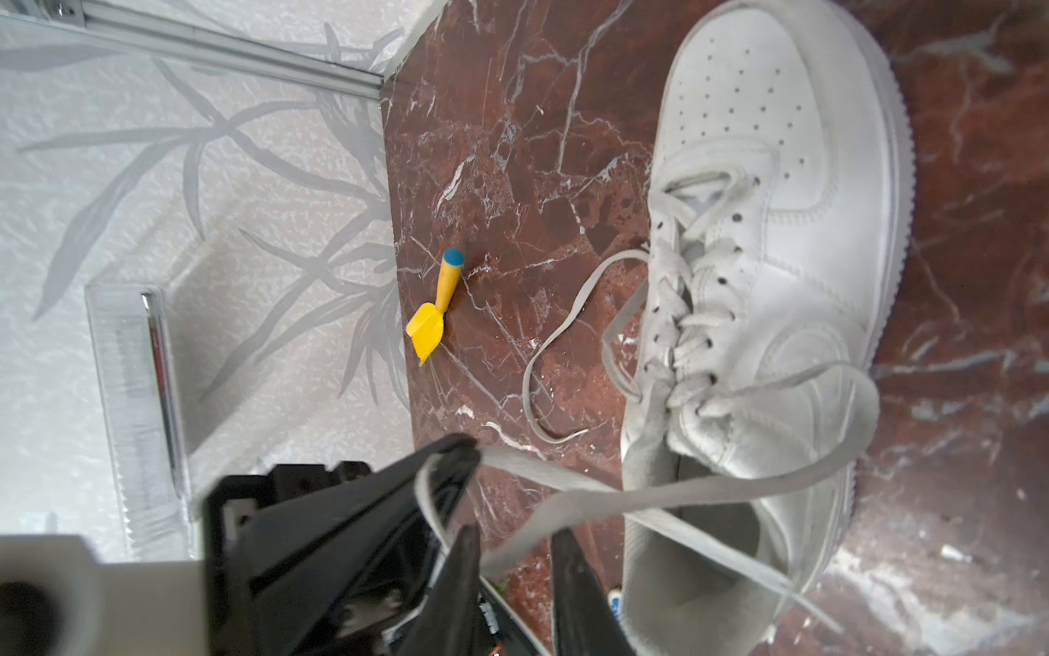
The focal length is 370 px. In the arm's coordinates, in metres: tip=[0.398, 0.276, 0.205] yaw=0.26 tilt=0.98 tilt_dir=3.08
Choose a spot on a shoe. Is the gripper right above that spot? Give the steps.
Shoe: pixel (781, 189)
Where the gripper would land: (693, 438)
Offset right in the image: about 0.004 m
Offset up in the image: about 0.090 m
Image right, in the arm's axes = (cos(yaw), sin(yaw)) = (cos(0.26), sin(0.26)) = (0.966, 0.257)
Image up, in the arm's axes = (-sin(yaw), cos(yaw)) = (-0.257, 0.966)
Move = offset right * image right + offset up * image up = 0.004 * (0.966, 0.257) + 0.090 * (-0.257, 0.966) = (-0.019, 0.088) m
New position = tip + move = (0.398, 0.276) + (-0.019, 0.088) = (0.379, 0.364) m
Length of the move = sqrt((-0.019)^2 + 0.088^2) = 0.090 m
Lined up (within 0.02 m)? 0.090 >= 0.02, so no
